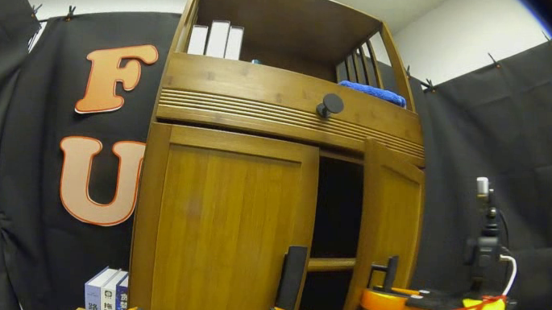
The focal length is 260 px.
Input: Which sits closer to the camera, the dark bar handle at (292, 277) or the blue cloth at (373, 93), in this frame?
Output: dark bar handle
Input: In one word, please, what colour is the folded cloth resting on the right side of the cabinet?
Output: Blue
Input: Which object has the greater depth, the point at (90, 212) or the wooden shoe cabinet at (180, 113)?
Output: point at (90, 212)
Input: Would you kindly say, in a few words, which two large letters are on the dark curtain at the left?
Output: F and U
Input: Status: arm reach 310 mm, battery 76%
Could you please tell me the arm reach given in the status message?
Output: 310 mm
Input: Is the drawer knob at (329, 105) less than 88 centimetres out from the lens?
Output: yes
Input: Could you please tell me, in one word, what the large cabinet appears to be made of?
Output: Wood
